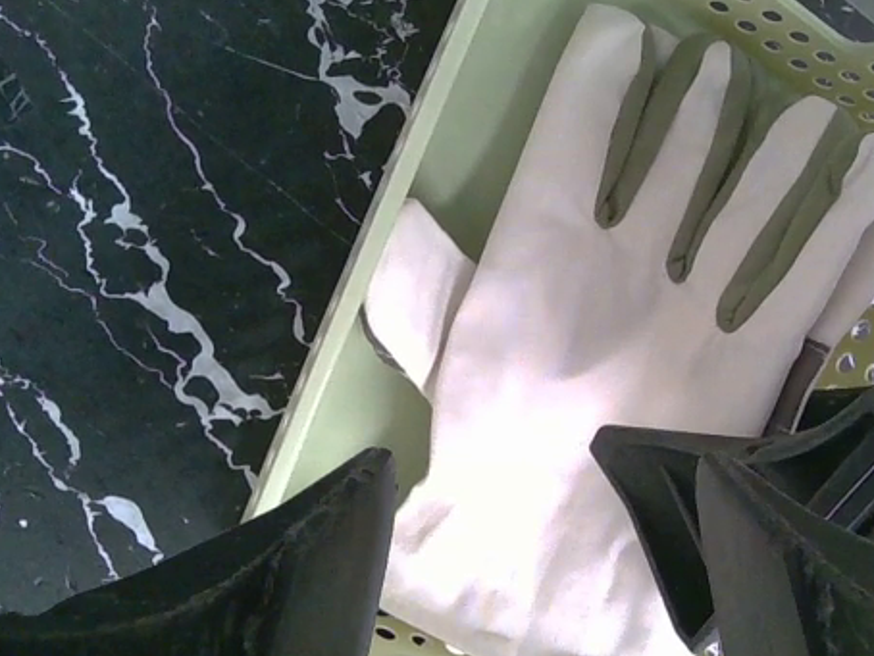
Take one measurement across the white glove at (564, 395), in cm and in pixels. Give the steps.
Actual size ≈ 25.4 cm
Opposite edges: (452, 643), (724, 44)
Size in pixels = √((724 - 452)² + (643 - 44)²) = 658 px
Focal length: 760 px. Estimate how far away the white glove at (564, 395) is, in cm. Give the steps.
Distance from the camera = focal length · actual size / size in pixels = 760 · 25.4 / 658 = 29.3 cm
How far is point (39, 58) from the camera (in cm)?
23.7
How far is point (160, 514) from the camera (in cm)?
28.0
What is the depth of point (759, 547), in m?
0.106
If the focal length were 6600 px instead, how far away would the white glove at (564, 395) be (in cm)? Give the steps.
Distance from the camera = focal length · actual size / size in pixels = 6600 · 25.4 / 658 = 254.8 cm
